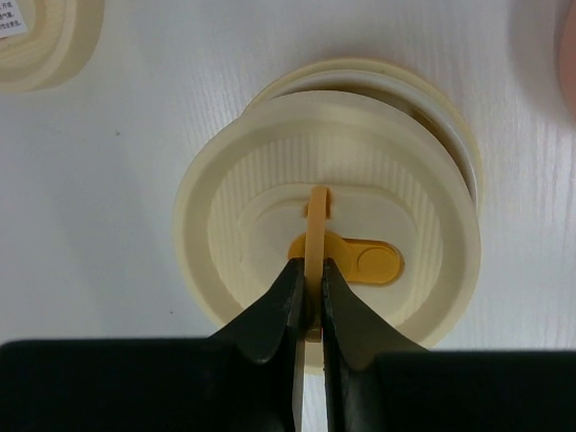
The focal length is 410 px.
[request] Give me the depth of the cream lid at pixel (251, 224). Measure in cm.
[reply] about 15.5 cm
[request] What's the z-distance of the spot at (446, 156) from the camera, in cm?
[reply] about 14.0 cm
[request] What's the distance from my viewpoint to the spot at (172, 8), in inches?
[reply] about 8.2 in
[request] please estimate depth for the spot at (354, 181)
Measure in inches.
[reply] about 5.7 in
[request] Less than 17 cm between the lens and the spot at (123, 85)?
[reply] nope
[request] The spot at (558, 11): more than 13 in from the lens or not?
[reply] nope
